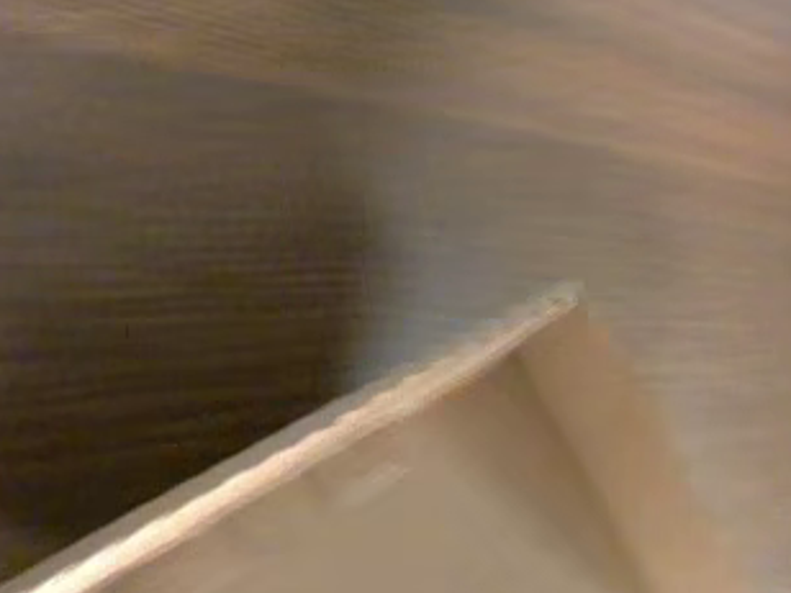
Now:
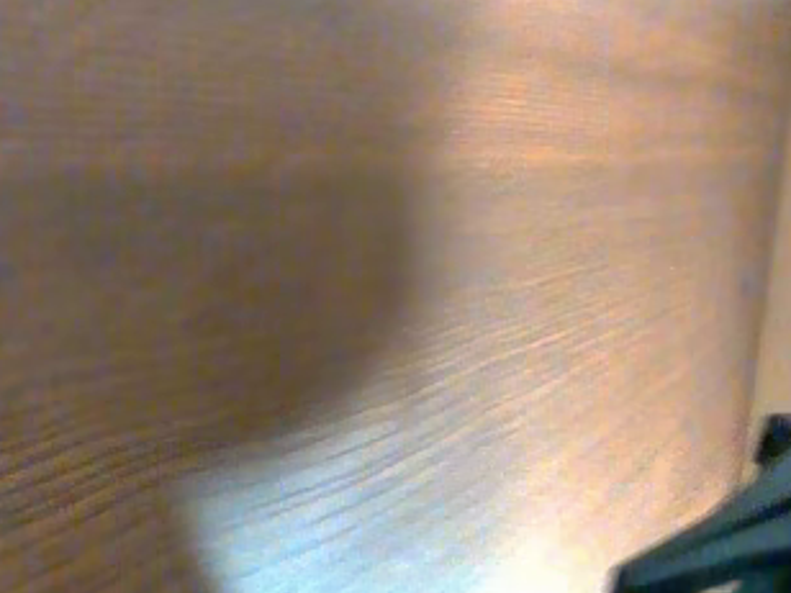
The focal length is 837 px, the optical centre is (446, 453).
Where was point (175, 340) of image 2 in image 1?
[413, 224]
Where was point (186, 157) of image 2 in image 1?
[439, 108]
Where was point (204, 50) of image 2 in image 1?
[462, 41]
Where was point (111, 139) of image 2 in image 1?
[396, 87]
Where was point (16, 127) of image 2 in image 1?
[345, 69]
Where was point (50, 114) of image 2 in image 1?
[364, 65]
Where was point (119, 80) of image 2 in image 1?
[407, 52]
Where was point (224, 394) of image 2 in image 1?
[438, 272]
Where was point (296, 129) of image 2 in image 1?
[517, 104]
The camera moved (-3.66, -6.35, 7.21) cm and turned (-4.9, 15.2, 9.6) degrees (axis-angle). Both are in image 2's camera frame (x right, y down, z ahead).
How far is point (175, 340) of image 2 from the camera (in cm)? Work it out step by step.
Same point in image 1: (413, 224)
Lens distortion: small
Without the rotation = (413, 224) rotated by (4.9, -15.2, -9.6) degrees = (131, 159)
Shift in y = 159 − 340 = -181 px
Pixels from centre = 159 − 453 = -294 px
Depth = (focal length × move down − pixels from centre × move ahead) / shift = (837 × (-6.35) − (-294) × 7.21) / (-181) = (-5314.95 − (-2119.74)) / (-181) = -3195.21 / (-181) = 17.7 cm
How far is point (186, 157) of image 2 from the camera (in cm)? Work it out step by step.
Same point in image 1: (439, 108)
Lens distortion: small
Without the rotation = (439, 108) rotated by (4.9, -15.2, -9.6) degrees = (136, 28)
Shift in y = 28 − 157 = -129 px
Pixels from centre = 28 − 453 = -425 px
Depth = (focal length × move down − pixels from centre × move ahead) / shift = (837 × (-6.35) − (-425) × 7.21) / (-129) = (-5314.95 − (-3064.25)) / (-129) = -2250.7 / (-129) = 17.4 cm
